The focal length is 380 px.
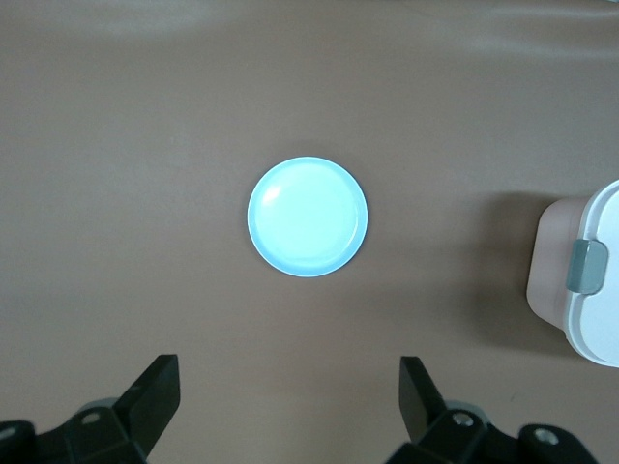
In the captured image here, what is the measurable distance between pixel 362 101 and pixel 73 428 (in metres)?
0.57

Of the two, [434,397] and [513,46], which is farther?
[513,46]

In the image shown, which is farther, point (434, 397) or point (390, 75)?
point (390, 75)

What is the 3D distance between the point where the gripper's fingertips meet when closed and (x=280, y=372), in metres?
0.48

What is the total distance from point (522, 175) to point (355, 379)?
1.404 feet

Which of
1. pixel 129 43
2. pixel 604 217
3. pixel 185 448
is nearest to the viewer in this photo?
pixel 604 217

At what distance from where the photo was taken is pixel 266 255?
23.24 inches

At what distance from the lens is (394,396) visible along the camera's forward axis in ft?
2.04

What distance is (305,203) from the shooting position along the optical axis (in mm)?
593

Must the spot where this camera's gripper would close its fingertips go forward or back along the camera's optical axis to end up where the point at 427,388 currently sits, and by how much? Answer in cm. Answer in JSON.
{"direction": "back", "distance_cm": 4.1}

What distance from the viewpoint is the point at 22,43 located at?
57.8cm

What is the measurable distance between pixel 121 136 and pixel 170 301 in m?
0.27

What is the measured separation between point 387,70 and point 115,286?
1.822 ft

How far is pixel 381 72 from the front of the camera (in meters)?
0.58

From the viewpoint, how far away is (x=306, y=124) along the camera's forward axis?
0.59 metres

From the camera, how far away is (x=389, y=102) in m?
0.59

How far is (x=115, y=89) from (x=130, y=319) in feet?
1.21

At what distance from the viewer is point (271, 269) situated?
23.81 inches

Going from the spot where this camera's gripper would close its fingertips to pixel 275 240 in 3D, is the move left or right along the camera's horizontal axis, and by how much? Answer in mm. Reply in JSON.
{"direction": "left", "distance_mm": 49}

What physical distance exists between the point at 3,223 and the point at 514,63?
0.85 metres

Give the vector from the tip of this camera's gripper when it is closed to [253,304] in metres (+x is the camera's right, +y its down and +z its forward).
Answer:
(-0.085, 0.049, 0.444)

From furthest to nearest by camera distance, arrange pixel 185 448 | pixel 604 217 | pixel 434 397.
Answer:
1. pixel 185 448
2. pixel 604 217
3. pixel 434 397

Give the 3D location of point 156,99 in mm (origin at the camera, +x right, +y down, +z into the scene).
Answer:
(-246, -216, 585)

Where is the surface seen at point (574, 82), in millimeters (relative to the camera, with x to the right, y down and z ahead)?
(415, -243, 587)

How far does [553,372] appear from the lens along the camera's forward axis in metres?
0.62

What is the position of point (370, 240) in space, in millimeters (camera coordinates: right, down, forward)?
(94, 6, 603)

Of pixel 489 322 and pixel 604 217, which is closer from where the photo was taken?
pixel 604 217
